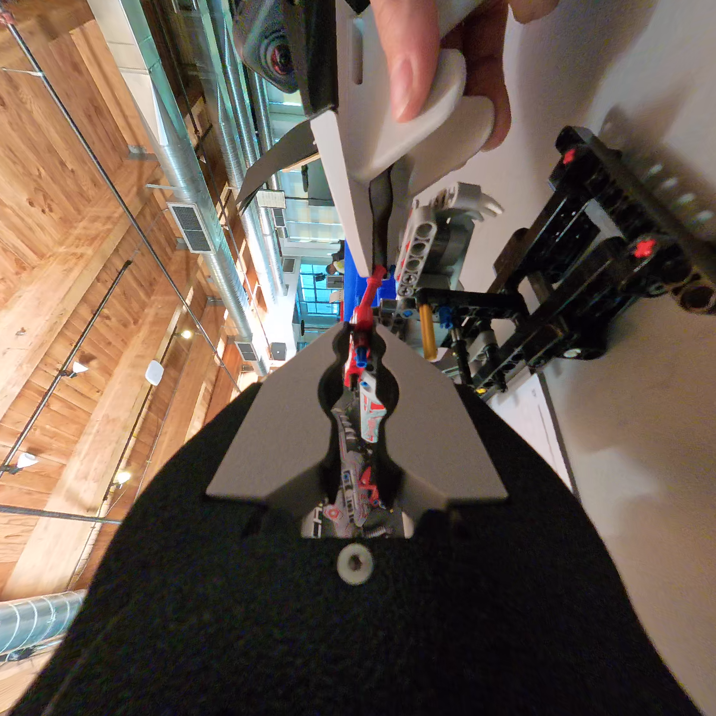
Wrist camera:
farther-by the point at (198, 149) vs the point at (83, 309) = 1.4 m.
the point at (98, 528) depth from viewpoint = 3.3 m.
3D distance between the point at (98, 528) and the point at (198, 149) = 5.1 m.
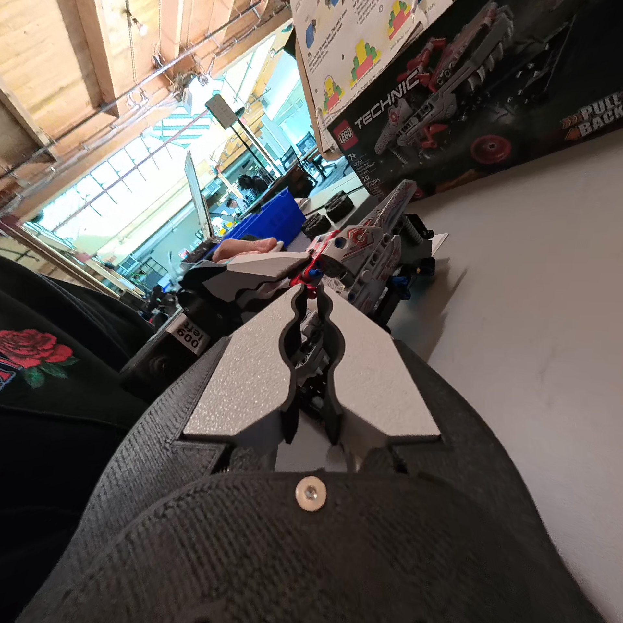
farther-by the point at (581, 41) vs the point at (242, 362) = 0.1 m.
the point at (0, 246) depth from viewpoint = 4.1 m.
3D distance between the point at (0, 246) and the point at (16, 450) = 6.2 m.
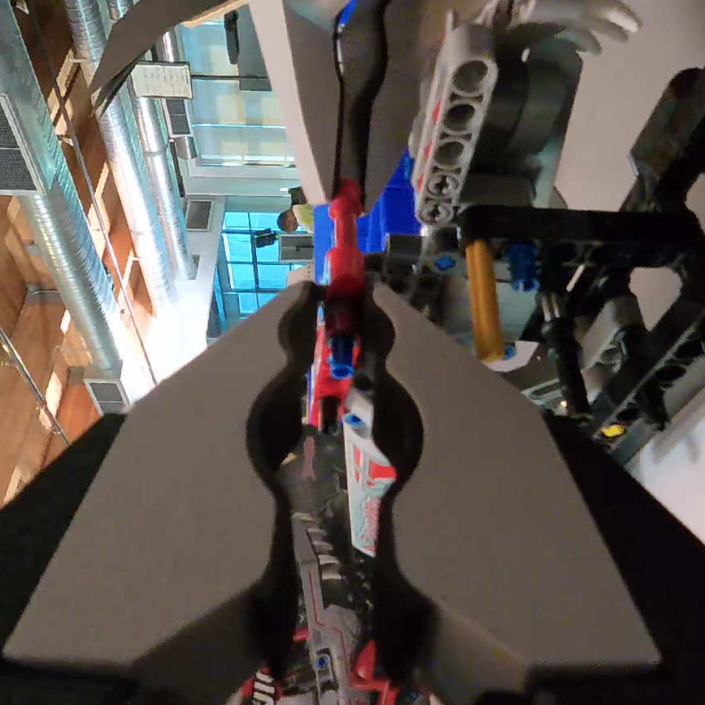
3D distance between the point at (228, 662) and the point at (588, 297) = 0.1 m.
